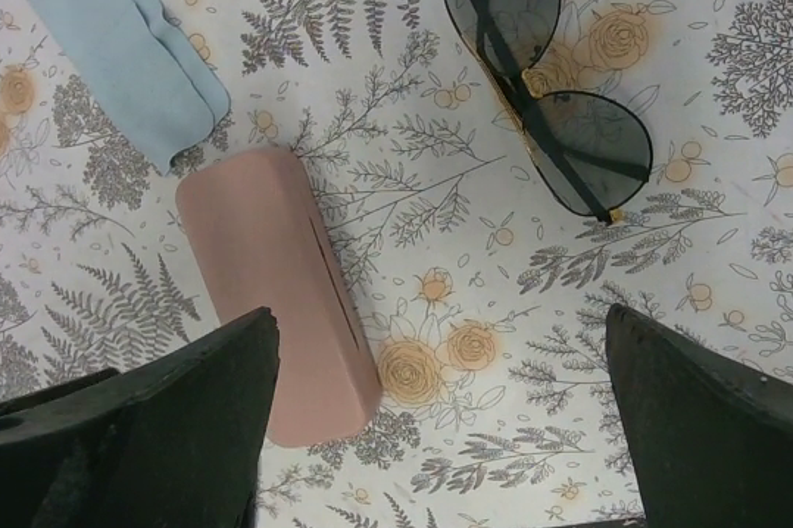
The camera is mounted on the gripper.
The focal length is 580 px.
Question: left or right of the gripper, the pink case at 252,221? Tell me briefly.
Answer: That's left.

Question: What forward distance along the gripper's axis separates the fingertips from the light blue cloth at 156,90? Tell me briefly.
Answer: About 20.8 centimetres.

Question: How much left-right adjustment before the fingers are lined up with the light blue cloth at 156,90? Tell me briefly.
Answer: 16.8 centimetres left, more or less.

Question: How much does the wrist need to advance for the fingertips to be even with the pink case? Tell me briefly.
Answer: 12.6 centimetres more.

